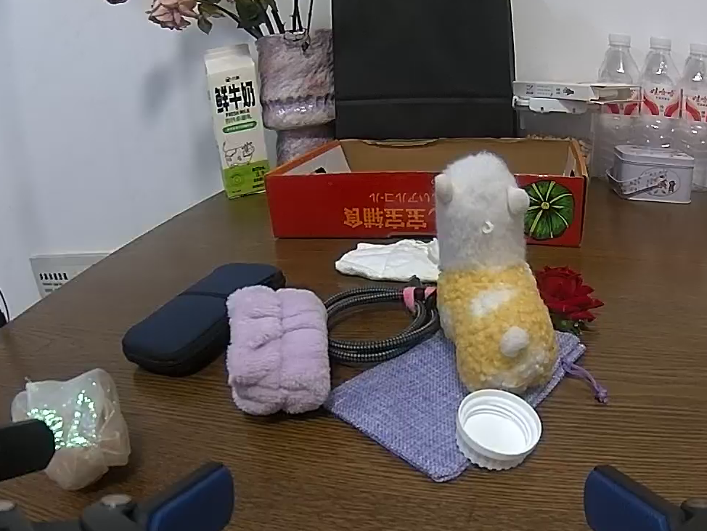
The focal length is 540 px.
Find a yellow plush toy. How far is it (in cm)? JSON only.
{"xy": [496, 319], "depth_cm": 26.5}
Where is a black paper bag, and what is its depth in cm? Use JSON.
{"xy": [423, 38], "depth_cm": 64.6}
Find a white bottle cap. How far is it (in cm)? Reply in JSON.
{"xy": [500, 428], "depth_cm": 24.9}
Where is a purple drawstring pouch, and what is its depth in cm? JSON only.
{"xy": [415, 428], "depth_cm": 27.5}
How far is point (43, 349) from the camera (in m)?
0.39
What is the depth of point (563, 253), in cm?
48.5
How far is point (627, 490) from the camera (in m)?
0.11
